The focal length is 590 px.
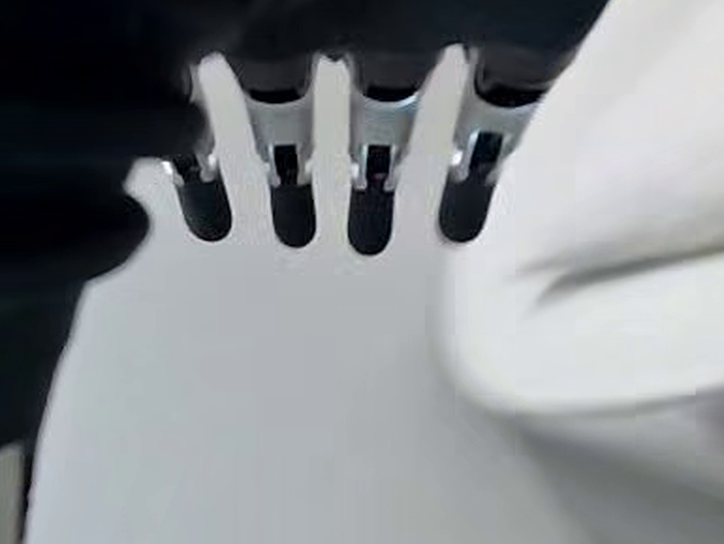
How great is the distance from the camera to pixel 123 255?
6.4 cm

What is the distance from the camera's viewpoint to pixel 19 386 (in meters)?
0.061

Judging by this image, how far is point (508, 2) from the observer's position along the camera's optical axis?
0.263 ft

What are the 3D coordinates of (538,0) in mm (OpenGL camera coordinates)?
(22, 33, -81)

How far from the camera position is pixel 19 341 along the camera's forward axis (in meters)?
0.059

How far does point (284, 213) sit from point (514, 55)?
0.101 m

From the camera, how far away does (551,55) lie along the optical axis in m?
0.096

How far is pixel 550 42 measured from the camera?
0.288 feet

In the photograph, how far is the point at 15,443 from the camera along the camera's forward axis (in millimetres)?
64

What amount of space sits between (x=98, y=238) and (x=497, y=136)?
106 mm

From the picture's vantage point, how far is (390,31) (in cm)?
8.3

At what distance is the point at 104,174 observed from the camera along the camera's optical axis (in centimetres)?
6.0

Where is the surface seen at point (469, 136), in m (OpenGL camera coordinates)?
(0.024, 0.031, -0.145)

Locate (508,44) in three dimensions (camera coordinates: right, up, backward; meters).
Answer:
(0.020, 0.031, -0.088)
